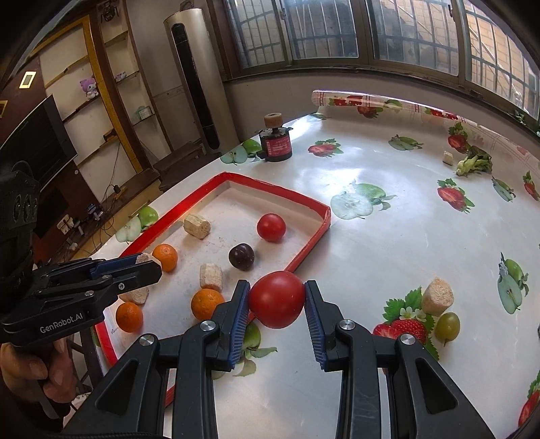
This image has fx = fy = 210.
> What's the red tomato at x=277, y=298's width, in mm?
33 mm
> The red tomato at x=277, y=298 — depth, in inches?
4.1 in
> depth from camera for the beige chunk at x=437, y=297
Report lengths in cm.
13.3 cm
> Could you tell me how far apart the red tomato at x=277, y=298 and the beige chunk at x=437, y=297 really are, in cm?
14.3 cm
